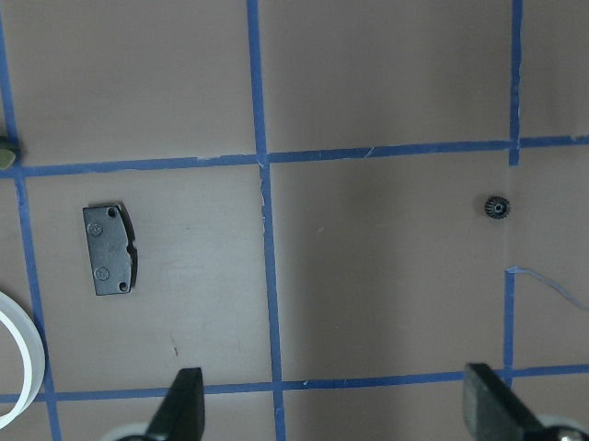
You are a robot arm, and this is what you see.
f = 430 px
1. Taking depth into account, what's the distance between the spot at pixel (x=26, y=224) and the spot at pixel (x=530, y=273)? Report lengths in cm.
Just about 50.8 cm.
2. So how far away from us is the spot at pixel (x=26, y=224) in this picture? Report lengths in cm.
About 42.4 cm.
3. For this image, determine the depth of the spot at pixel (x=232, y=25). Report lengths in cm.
Maybe 39.4 cm.
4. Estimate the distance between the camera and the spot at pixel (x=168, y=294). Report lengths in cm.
Close to 43.5 cm.
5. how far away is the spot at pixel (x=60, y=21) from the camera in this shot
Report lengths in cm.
It's about 39.4 cm away.
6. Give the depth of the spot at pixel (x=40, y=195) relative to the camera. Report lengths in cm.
The depth is 42.0 cm.
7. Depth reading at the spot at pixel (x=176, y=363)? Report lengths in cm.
It's about 44.7 cm away.
